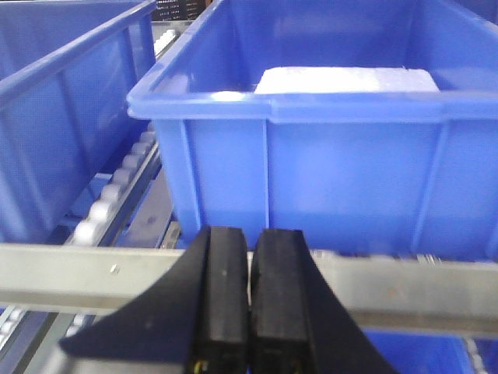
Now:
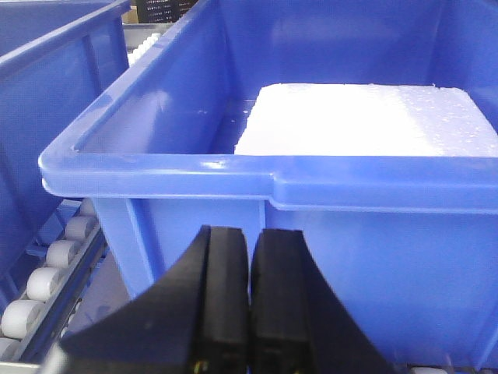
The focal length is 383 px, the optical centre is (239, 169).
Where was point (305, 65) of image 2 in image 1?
[302, 55]
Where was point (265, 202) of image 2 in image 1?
[266, 121]
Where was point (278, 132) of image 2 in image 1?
hidden
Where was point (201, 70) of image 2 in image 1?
[217, 56]
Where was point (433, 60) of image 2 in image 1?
[408, 49]
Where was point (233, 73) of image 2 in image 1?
[241, 61]
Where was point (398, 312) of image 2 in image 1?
[353, 207]
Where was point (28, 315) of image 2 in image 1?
[94, 228]
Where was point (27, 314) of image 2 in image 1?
[94, 227]
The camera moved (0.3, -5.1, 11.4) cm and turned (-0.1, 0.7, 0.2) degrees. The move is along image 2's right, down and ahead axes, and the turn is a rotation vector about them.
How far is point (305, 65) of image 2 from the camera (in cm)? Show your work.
In image 1: (302, 55)
Lens distortion: small
Corrected for the turn = (302, 55) rotated by (0.1, -0.7, -0.2) degrees = (297, 54)
Parallax in y = 54 - 65 = -11 px
Pixels from centre = 54 - 169 = -115 px
Depth = (focal length × move down - pixels from centre × move ahead) / parallax = (383 × (-5.1) - (-115) × 11.4) / (-11) = (-1953.3 - (-1311)) / (-11) = -642.3 / (-11) = 58.4 cm
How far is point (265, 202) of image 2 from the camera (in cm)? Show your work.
In image 1: (266, 121)
Lens distortion: small
Corrected for the turn = (266, 121) rotated by (0.1, -0.7, -0.2) degrees = (261, 120)
Parallax in y = 120 - 202 = -82 px
Pixels from centre = 120 - 169 = -49 px
Depth = (focal length × move down - pixels from centre × move ahead) / parallax = (383 × (-5.1) - (-49) × 11.4) / (-82) = (-1953.3 - (-558.6)) / (-82) = -1394.7 / (-82) = 17.0 cm
